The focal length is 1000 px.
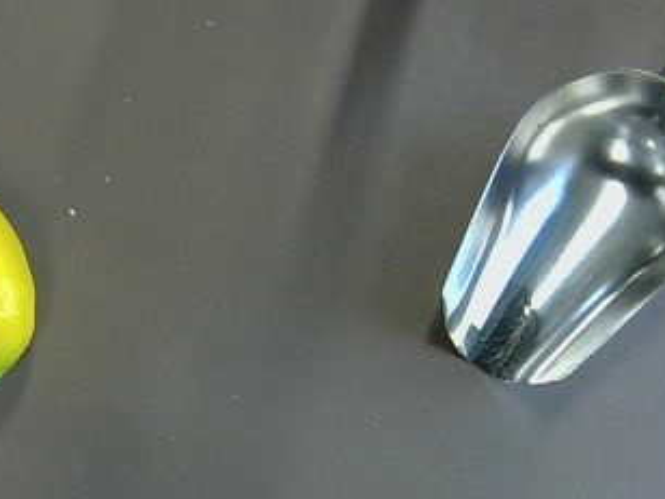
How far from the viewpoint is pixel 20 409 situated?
1.483ft

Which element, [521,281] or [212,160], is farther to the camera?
[212,160]

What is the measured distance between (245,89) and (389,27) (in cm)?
8.1

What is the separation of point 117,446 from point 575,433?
21.1cm

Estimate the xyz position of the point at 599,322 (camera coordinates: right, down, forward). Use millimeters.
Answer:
(121, 34, 458)

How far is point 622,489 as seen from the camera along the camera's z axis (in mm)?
455

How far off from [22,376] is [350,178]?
0.184 meters

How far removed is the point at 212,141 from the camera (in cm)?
49.8

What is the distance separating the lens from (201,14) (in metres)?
0.519

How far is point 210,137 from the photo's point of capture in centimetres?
49.8

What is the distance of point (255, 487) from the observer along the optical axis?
17.58 inches

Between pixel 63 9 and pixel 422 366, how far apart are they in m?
0.256

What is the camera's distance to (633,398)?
468 millimetres

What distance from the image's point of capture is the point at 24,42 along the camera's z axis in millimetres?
509

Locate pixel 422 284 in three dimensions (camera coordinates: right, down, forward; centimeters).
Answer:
(4.3, 1.7, 48.0)

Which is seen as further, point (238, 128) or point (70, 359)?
point (238, 128)

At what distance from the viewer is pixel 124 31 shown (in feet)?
1.684

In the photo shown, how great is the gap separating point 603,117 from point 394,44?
0.112 metres

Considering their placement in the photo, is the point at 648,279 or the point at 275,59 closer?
the point at 648,279

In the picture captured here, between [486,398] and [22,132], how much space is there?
26.0cm

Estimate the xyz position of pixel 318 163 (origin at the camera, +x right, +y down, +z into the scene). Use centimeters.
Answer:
(-0.7, -4.2, 49.7)
